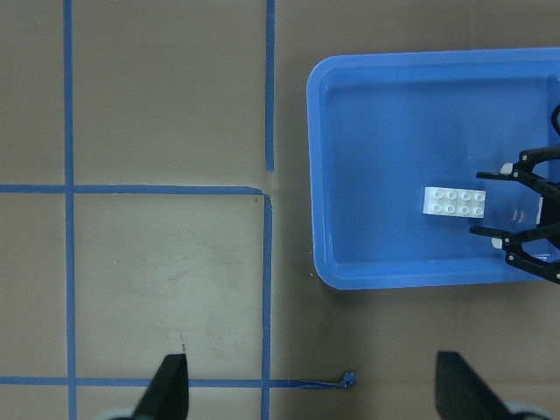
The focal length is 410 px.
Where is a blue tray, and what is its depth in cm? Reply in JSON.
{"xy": [403, 122], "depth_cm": 49.1}
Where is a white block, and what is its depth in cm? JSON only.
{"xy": [442, 201], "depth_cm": 47.7}
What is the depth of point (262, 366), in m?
0.51
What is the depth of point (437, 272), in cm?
47.7
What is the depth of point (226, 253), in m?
0.50
